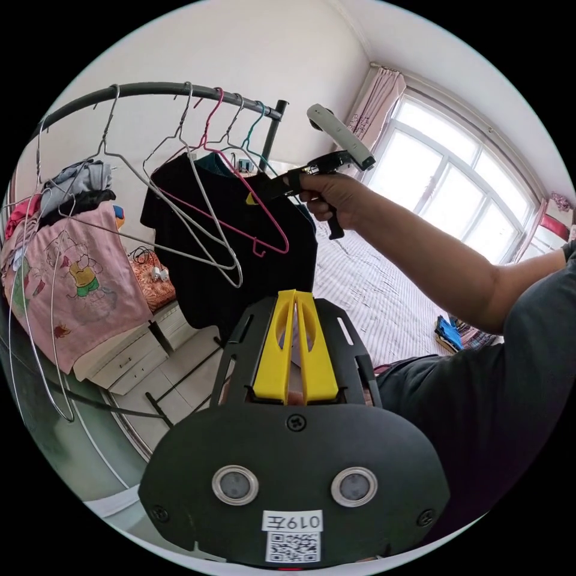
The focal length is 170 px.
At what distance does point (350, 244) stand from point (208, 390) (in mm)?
2186

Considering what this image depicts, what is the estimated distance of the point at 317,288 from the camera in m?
1.268

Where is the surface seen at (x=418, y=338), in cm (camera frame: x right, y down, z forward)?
(116.6, 41.2, 125.7)

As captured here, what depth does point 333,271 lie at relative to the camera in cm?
149.9

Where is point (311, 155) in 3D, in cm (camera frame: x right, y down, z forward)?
(27.5, -183.0, 180.2)

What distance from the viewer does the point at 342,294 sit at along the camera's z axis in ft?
4.322

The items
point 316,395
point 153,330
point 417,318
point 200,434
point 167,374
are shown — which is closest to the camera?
point 200,434

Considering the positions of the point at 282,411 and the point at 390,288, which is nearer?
the point at 282,411

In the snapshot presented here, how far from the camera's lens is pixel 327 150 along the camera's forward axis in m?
1.985

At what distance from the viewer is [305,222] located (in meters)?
0.336

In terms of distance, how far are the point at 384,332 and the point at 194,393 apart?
5.095ft

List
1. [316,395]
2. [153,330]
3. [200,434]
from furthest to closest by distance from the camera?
[153,330] → [316,395] → [200,434]

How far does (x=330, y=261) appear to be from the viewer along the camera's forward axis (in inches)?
63.19

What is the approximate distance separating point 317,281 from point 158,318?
1.140 metres

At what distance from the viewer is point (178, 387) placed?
3.398 ft

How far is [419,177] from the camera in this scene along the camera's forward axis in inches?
72.82

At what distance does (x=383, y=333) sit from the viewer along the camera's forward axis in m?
1.154

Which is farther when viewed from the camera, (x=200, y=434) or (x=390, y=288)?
(x=390, y=288)

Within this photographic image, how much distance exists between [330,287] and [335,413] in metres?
1.325

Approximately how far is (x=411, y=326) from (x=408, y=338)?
0.192m

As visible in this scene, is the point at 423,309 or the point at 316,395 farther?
the point at 423,309

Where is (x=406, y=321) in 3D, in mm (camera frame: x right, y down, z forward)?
(1086, 265, 1363)

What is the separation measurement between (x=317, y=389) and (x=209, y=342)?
154.4 centimetres
